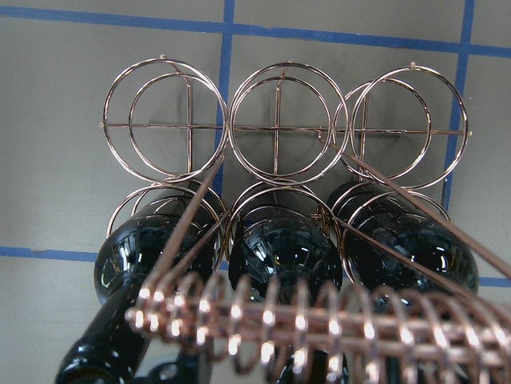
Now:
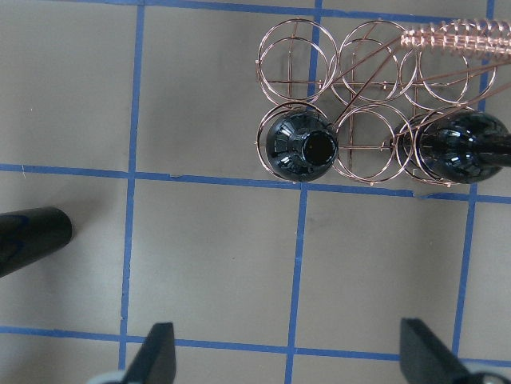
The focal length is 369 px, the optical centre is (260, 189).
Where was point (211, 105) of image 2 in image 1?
[82, 157]
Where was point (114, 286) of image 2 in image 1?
out of view
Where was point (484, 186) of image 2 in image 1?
hidden
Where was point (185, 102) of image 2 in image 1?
[46, 152]
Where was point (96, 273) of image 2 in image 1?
out of view
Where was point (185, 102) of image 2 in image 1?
[46, 153]
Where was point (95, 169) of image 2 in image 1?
out of view
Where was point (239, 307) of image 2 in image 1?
out of view
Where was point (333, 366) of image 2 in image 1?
out of view
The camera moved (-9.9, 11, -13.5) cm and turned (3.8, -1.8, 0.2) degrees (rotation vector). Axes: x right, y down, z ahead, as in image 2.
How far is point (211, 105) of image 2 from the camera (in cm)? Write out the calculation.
In image 1: (82, 157)
Lens distortion: small
Corrected for the turn = (82, 157) rotated by (-3.8, 1.8, -0.2) degrees = (97, 182)
Disparity in x = 97 - 211 = -114 px
Pixels from centre = 97 - 260 = -163 px
Depth = (focal length * move right - pixels from centre * move ahead) / disparity = (369 * (-9.9) - (-163) * (-13.5)) / (-114) = (-3653.1 - 2200.5) / (-114) = -5853.6 / (-114) = 51.3 cm
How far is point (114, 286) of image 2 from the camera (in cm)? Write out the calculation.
In image 1: out of view, so can't triangulate
Depth by eye: about 53.3 cm
